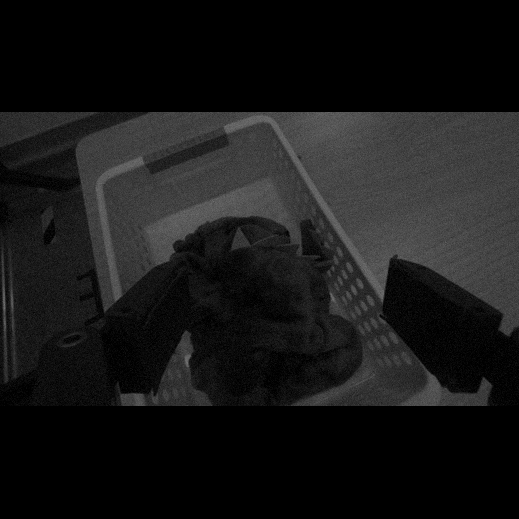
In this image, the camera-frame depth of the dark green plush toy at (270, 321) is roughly 16.1 centimetres.
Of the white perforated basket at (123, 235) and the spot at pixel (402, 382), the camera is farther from the white perforated basket at (123, 235).
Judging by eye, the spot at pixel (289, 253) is 19.7 centimetres from the camera.
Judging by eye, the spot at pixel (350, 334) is 20.9 centimetres from the camera.
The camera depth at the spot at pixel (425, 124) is 32.6 centimetres.
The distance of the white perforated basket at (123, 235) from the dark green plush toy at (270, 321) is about 15.8 centimetres.
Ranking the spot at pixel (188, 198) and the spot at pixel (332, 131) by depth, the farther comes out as the spot at pixel (332, 131).
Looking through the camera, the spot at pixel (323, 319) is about 19.2 centimetres away.
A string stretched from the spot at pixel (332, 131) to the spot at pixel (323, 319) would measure 25.4 centimetres.
